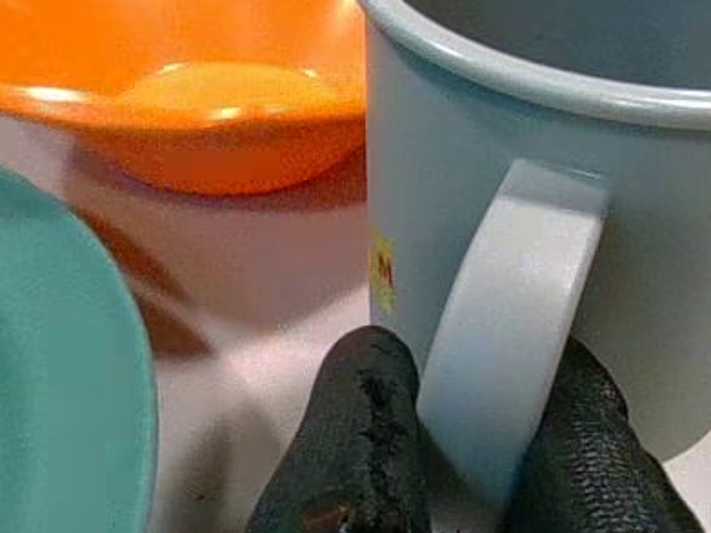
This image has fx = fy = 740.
How far is pixel (x=199, y=60) from where the picture was taken in millimeters? 301 mm, roughly.
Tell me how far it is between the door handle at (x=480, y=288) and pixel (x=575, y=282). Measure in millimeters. I can't see the door handle here.
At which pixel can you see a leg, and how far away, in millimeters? I'd need a view that shows the leg, and this one doesn't.
Is there a handle in view? Reply YES or NO. YES
